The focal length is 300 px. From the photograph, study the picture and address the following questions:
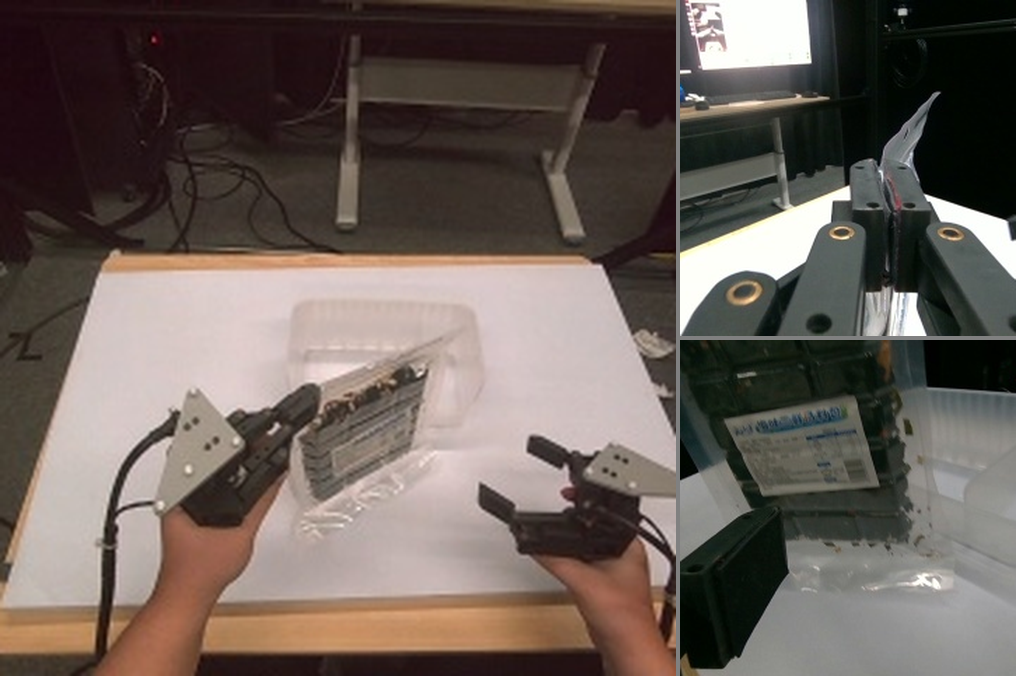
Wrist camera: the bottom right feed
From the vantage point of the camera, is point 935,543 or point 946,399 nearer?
point 935,543

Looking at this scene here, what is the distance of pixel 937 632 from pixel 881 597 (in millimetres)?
53

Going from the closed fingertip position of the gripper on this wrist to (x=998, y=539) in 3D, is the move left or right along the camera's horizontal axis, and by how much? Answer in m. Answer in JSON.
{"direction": "right", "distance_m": 0.090}

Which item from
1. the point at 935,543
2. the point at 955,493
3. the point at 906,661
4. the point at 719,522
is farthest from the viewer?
the point at 719,522

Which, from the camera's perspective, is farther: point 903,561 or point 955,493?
point 955,493

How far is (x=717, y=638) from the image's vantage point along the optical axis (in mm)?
67

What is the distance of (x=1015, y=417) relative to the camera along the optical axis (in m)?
0.294

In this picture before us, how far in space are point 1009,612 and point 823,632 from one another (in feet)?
0.442

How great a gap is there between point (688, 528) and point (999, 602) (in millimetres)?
357

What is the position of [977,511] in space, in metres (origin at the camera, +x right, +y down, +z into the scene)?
(0.098, 0.003, 0.219)

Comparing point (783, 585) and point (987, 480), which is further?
point (783, 585)

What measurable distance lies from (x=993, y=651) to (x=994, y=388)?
183.4cm

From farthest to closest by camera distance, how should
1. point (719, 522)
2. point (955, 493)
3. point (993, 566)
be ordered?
point (719, 522), point (955, 493), point (993, 566)

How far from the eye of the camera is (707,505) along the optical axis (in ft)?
1.424

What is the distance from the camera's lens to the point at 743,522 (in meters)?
0.089

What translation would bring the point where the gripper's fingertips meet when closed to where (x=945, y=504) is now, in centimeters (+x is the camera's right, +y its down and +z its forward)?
(5.6, -1.1, 13.4)

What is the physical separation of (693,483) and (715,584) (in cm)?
48.7

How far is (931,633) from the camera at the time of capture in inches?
7.99

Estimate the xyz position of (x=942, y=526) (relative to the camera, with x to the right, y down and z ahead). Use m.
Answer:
(0.085, 0.017, 0.265)

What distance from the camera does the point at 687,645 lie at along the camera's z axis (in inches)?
2.60

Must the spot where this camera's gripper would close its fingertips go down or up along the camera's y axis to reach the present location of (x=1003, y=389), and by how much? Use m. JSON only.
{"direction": "up", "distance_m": 0.716}

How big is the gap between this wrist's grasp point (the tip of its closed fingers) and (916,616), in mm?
131

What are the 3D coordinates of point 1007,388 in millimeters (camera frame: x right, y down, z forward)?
(948, -718, 1699)

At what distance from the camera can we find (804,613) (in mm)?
246

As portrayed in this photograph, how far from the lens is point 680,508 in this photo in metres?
0.444

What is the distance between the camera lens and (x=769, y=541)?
9.0 cm
